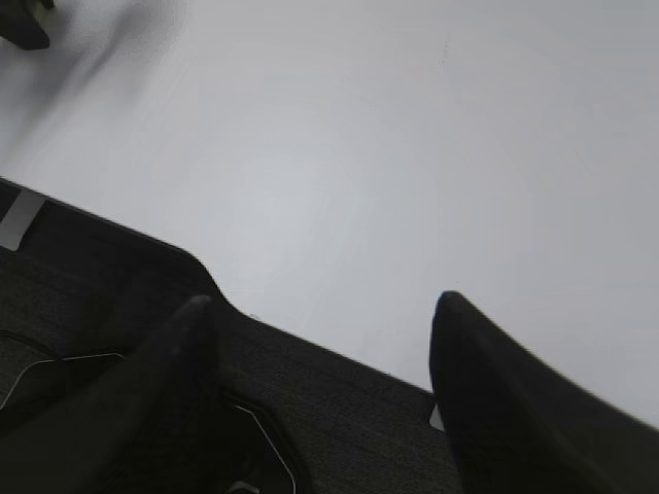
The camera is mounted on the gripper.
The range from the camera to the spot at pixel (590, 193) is 33.5 centimeters.
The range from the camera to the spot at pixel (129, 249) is 106.4 centimeters.
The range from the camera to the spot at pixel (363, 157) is 34.8 centimeters.
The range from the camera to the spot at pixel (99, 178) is 34.8 centimeters.
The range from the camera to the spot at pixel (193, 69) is 37.6 centimeters.
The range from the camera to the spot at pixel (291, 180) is 34.4 centimeters.
